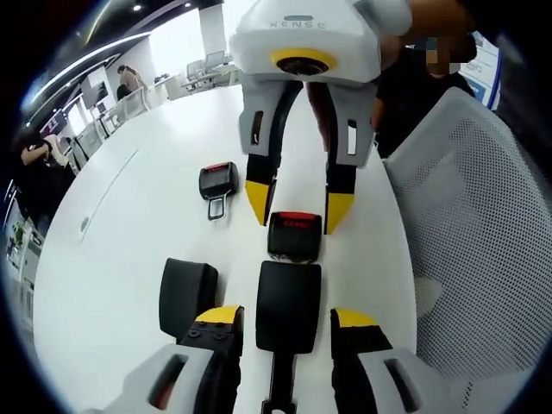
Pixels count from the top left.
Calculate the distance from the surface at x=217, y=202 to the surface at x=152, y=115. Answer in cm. Somewhere around 65.0 centimetres.
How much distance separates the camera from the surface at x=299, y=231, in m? 0.169 metres.
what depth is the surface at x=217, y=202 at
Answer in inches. Estimated at 8.7 inches.
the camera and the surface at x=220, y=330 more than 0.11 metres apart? no
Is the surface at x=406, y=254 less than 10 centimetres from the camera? no
